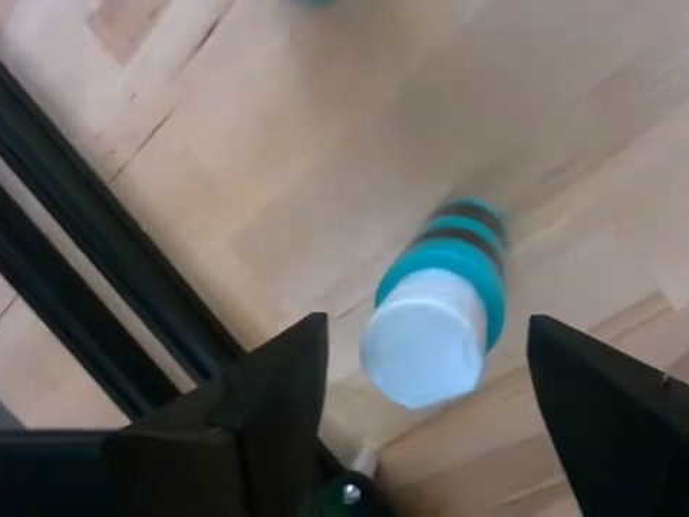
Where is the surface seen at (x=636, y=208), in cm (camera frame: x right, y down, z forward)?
(10.7, -1.8, 16.2)

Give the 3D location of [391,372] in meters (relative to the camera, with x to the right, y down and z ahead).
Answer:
(0.010, 0.025, 0.102)

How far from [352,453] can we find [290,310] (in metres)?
0.082

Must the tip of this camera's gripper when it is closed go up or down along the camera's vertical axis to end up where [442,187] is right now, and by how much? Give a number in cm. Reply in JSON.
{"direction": "up", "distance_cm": 4.9}

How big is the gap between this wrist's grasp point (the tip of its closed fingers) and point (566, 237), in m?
0.097

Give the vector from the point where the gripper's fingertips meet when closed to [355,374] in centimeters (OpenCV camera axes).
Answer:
(-1.4, 3.6, 11.8)

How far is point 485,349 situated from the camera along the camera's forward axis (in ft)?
0.334

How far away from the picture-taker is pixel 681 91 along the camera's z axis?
0.482ft

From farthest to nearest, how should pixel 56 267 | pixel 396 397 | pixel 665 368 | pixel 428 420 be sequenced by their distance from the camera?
pixel 56 267
pixel 428 420
pixel 665 368
pixel 396 397

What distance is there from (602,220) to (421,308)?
11.0cm

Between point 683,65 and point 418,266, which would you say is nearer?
point 418,266

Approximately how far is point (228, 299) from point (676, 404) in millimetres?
206

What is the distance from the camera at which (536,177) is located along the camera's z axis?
17.1cm

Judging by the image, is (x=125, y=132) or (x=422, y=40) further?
(x=125, y=132)

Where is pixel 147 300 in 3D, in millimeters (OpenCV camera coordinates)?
(-97, 21, 238)

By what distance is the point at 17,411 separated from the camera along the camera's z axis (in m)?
0.327

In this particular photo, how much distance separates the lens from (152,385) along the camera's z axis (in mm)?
258

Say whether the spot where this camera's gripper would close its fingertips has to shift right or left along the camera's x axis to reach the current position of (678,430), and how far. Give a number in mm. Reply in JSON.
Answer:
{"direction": "right", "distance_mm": 23}

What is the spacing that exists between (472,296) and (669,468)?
0.053m

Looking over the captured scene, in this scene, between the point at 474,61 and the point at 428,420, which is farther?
the point at 428,420

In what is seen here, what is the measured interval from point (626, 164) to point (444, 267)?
97 mm

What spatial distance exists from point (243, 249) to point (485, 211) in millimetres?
116

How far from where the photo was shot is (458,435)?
0.216m

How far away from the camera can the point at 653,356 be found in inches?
6.86

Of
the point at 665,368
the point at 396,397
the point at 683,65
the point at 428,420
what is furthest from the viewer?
the point at 428,420

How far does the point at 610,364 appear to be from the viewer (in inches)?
2.95

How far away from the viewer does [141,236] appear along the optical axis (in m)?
0.243
